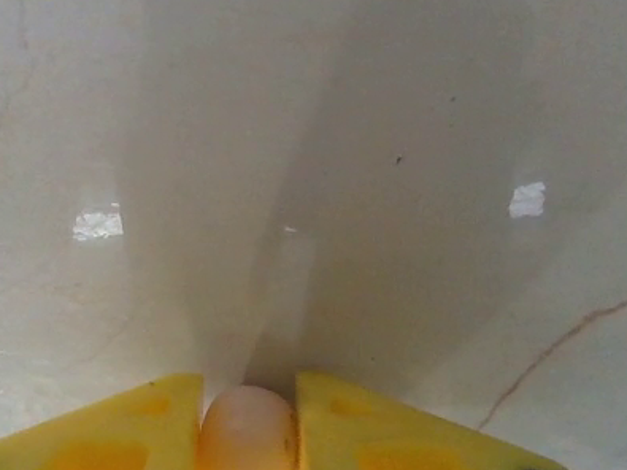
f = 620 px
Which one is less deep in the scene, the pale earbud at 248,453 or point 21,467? point 21,467
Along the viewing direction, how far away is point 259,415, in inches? 3.5 inches
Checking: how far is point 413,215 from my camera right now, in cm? 7.8 centimetres
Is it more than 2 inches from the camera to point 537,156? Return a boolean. true
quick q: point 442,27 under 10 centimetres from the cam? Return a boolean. true
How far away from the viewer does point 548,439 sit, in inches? 4.0 inches
